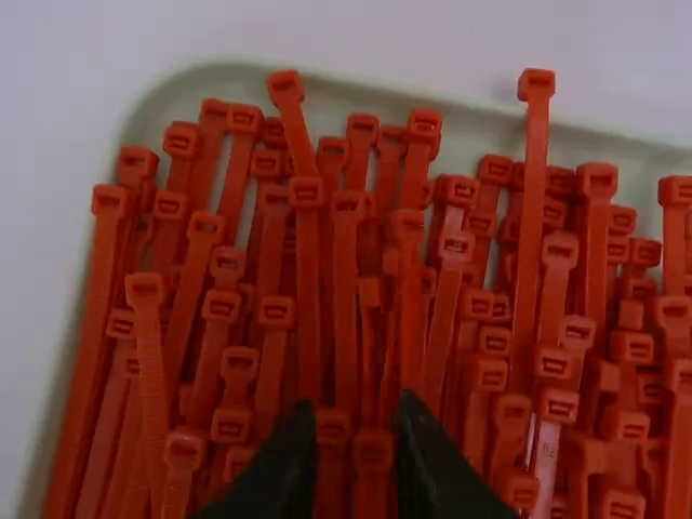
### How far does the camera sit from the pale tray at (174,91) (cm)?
12.4 cm

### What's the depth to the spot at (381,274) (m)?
0.115 m

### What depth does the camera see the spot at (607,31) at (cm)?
13.8 cm

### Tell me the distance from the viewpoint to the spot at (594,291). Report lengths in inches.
4.6 in

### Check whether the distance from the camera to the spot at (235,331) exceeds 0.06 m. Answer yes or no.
yes

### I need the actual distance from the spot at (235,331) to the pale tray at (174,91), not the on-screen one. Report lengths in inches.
2.9 in

